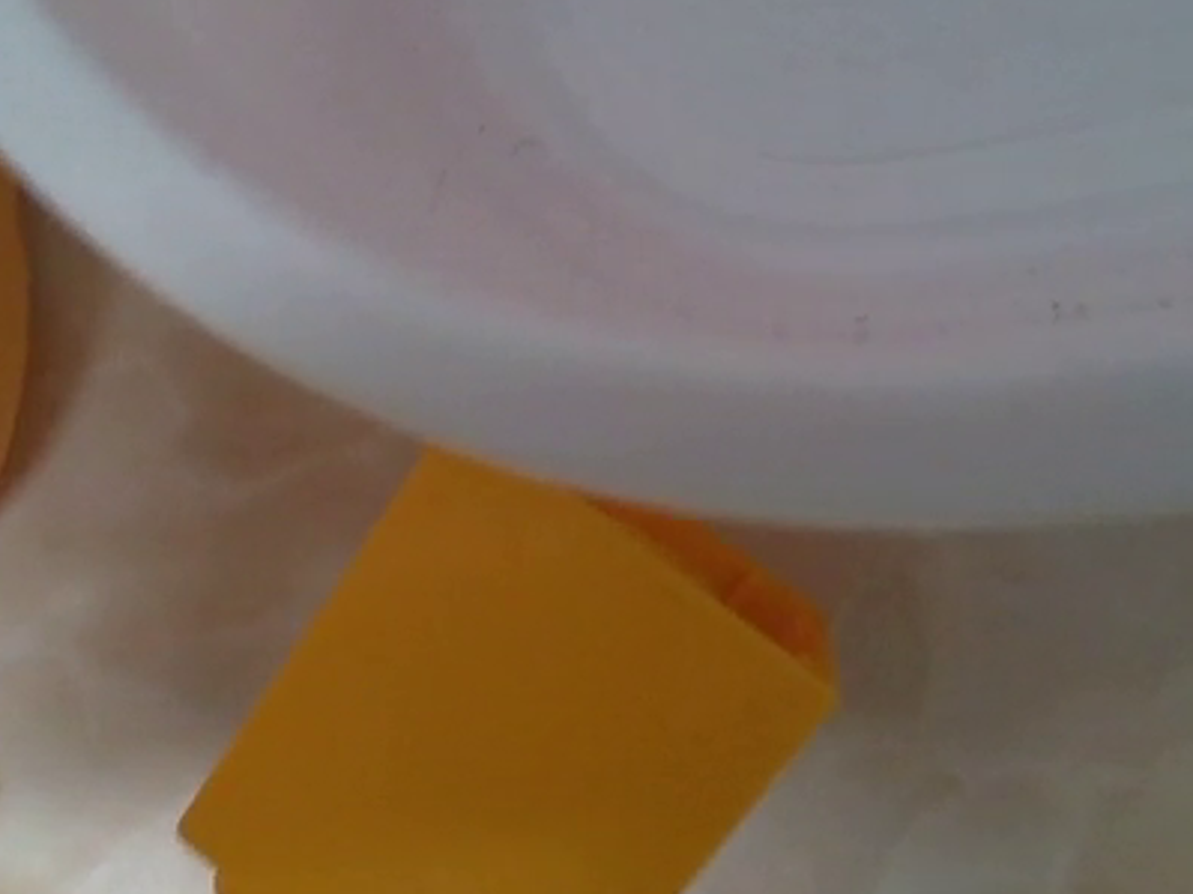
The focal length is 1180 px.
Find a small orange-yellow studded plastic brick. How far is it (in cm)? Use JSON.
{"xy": [545, 692], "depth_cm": 7.9}
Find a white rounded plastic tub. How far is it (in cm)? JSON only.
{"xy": [850, 162], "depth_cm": 9.8}
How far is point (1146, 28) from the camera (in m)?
0.09
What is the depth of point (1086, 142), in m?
0.09
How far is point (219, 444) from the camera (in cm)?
11.7
